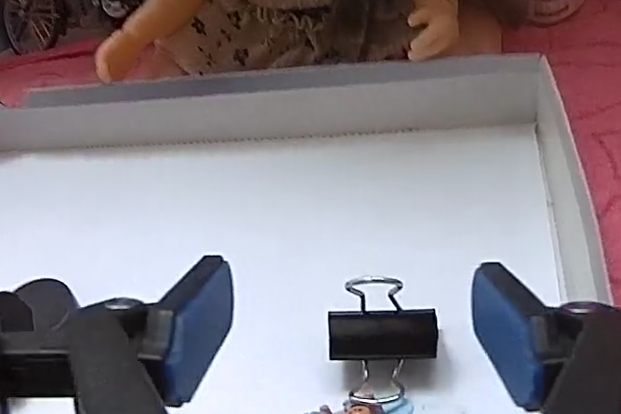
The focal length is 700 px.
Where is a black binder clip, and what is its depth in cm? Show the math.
Position in the image: (375, 337)
Endpoints: (328, 340), (437, 340)
Size in the image = 437 − 328 = 109 px
True size ≈ 3.3 cm
Depth = focal length × true size ÷ size in the image = 700 × 3.3 ÷ 109 = 21.2 cm
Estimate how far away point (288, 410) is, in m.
0.200
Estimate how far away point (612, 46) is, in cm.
35.0
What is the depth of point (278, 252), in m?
0.258
